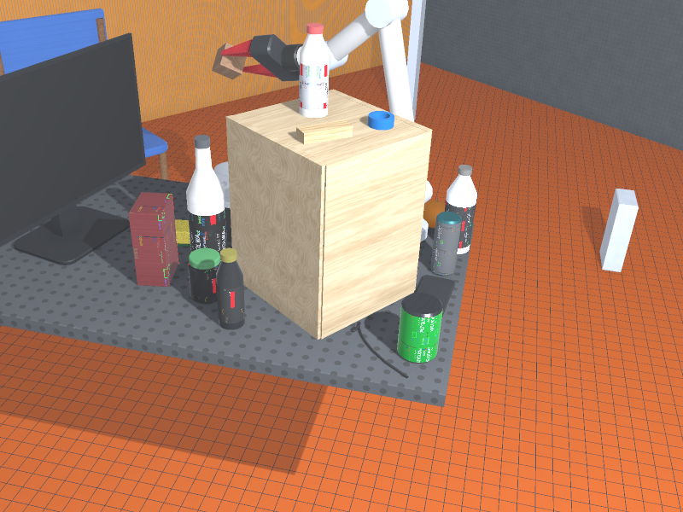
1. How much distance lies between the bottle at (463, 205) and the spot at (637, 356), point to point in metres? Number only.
1.17
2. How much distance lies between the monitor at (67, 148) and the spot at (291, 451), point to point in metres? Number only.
0.99
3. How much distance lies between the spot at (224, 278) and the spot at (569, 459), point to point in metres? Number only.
1.20
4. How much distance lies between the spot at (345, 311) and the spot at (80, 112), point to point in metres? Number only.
0.73
